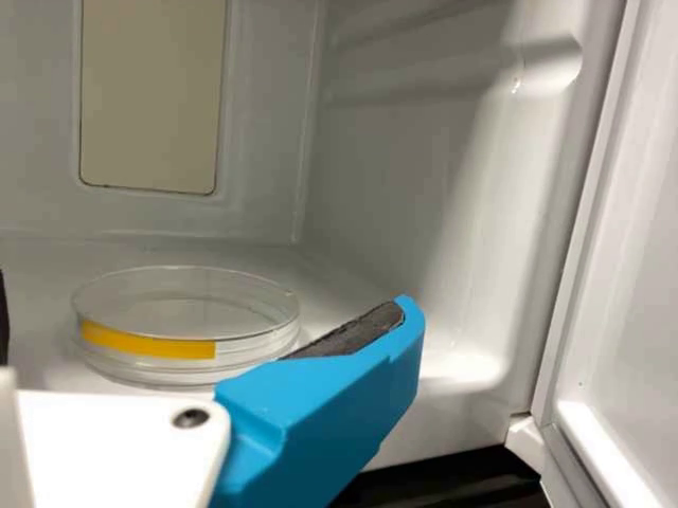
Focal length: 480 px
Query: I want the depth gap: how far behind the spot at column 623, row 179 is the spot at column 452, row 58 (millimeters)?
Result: about 96 mm
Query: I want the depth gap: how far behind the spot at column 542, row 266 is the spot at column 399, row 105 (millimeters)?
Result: about 95 mm
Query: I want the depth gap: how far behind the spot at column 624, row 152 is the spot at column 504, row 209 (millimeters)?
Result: about 58 mm
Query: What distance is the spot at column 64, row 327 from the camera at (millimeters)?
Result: about 213 mm
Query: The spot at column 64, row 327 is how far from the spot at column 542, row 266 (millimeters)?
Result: about 210 mm
